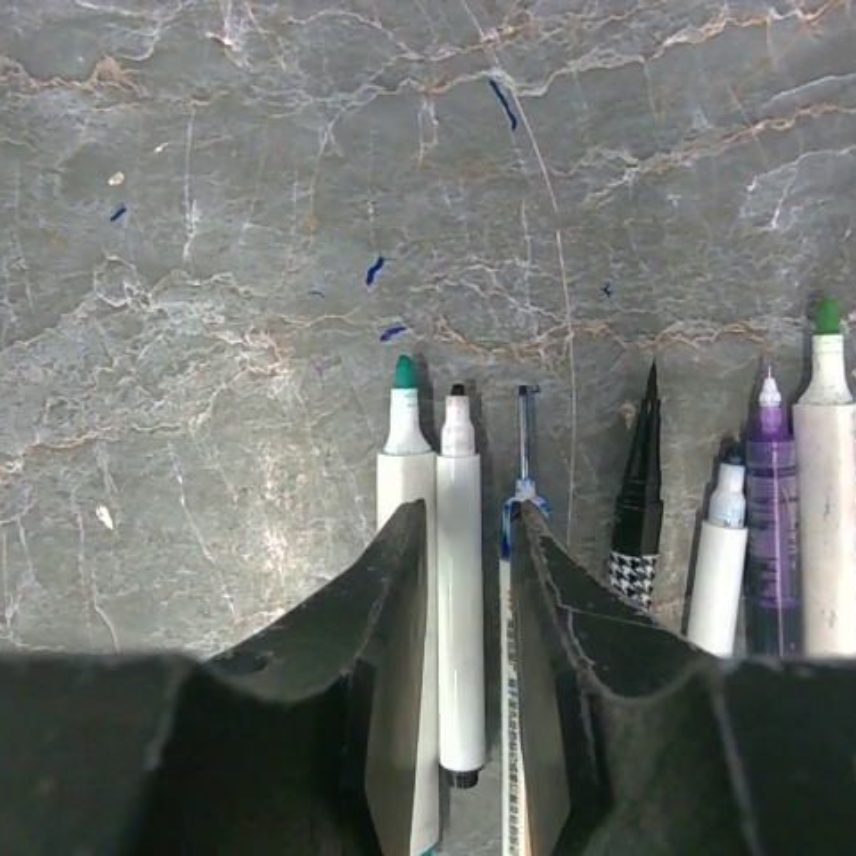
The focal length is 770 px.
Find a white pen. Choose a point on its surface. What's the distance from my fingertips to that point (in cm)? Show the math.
Where the fingertips would meet: pixel (469, 517), depth ≈ 15.0 cm
White pen: pixel (457, 491), depth ≈ 15.8 cm
Ahead = object depth - fingertip depth = 15.8 - 15.0 = 0.8 cm
Right of the fingertips ≈ -0.2 cm
Down from the fingertips ≈ -0.4 cm
Total distance = √(ahead² + right² + down²) = √(0.8² + (-0.2)² + (-0.4)²) = 0.9 cm
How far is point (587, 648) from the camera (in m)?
0.080
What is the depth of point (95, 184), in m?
0.167
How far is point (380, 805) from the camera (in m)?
0.074
